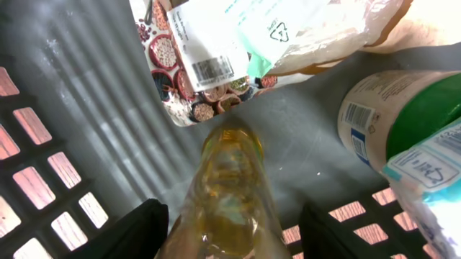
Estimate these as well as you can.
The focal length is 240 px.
> How should the TCP move vertically in its camera image, up or down, to point straight at the barcode label at pixel (209, 68)?
Up
> how far forward must the claw go to be level with the barcode label at pixel (209, 68)
0.070 m
> which way to nudge the arm for the barcode label at pixel (209, 68), left or right
Left
> how far forward must the claw go to be level with the basket at pixel (43, 144)
0.062 m
> Lateral offset, tool tip to the basket at pixel (43, 144)?
Left by 0.123 m
